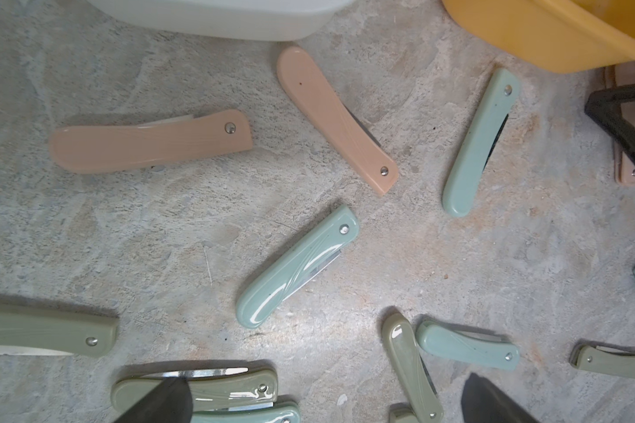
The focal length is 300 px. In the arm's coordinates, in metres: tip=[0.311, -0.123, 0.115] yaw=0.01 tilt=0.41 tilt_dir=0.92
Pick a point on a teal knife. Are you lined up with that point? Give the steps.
Teal knife: pixel (302, 263)
Going straight down, the gripper lands at: (289, 281)
Error right in the image: about 0.008 m
Error up in the image: about 0.011 m
Image right, in the arm's axes = (cos(yaw), sin(yaw)) = (cos(0.01), sin(0.01)) = (1.000, 0.010)
Image up, in the arm's axes = (-sin(yaw), cos(yaw)) = (-0.010, 1.000)
Move = error right * image right + error up * image up = 0.008 * (1.000, 0.010) + 0.011 * (-0.010, 1.000) = (0.008, 0.011) m
New position = tip + move = (0.311, -0.123) + (0.008, 0.011) = (0.319, -0.112) m
Length of the move = sqrt(0.008^2 + 0.011^2) = 0.014 m
Lined up (within 0.02 m)? 0.014 < 0.02, so yes
